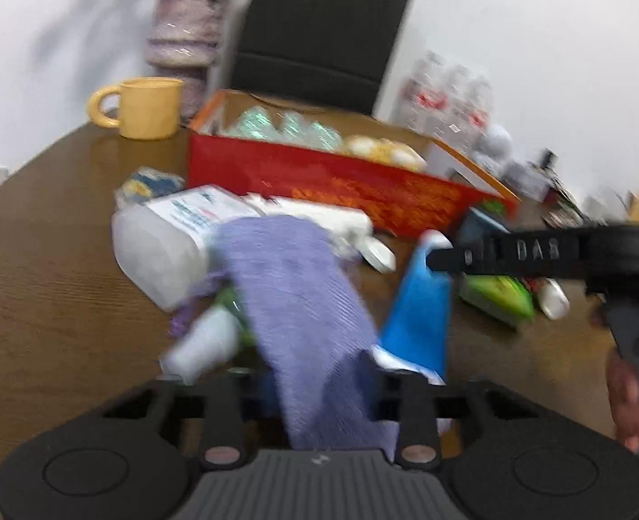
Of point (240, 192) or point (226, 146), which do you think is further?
point (240, 192)

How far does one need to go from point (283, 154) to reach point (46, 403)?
0.741 feet

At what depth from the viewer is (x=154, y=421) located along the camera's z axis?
0.067 m

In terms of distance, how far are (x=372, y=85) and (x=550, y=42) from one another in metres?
0.534

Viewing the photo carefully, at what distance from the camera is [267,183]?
0.261 metres

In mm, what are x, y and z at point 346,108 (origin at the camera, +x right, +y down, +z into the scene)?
(46, -259, 532)

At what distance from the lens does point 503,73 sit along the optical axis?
0.608 m

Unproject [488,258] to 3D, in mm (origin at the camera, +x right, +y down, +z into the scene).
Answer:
(76, -1, 138)

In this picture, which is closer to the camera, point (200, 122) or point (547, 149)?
point (200, 122)

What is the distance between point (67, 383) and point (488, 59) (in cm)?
85.4

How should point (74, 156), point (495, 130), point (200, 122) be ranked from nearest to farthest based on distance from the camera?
point (200, 122), point (74, 156), point (495, 130)

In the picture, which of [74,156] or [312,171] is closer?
[312,171]

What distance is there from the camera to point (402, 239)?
1.041 ft

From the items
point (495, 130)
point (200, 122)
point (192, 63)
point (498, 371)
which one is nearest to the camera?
point (498, 371)

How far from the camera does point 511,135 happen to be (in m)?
0.712

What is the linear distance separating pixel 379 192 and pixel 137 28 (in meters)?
0.594

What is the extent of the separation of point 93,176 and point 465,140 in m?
0.714

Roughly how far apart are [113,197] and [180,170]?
0.295 feet

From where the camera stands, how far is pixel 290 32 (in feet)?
1.451

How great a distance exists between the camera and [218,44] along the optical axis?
0.464 m

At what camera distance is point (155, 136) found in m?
0.397

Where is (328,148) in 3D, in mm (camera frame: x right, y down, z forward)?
(10, -129, 375)

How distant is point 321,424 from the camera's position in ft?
0.400
